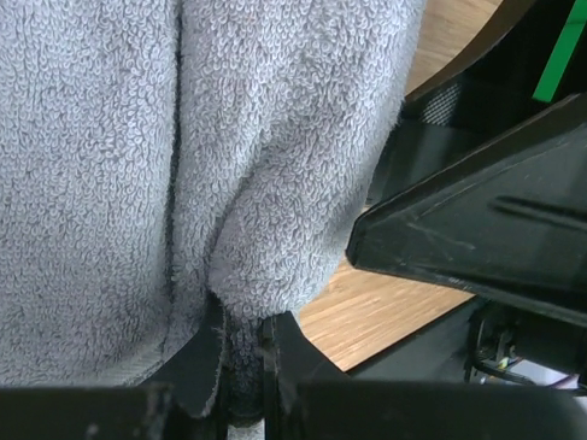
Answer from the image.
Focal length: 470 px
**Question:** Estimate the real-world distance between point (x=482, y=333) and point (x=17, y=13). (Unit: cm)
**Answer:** about 39.1 cm

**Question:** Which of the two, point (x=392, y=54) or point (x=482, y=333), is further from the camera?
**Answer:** point (x=482, y=333)

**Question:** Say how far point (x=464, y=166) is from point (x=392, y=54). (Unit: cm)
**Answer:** about 3.3 cm

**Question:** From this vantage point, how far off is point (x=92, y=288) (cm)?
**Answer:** about 11.7 cm

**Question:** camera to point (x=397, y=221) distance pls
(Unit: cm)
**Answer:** about 11.3 cm

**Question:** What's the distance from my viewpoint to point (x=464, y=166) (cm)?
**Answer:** about 11.4 cm

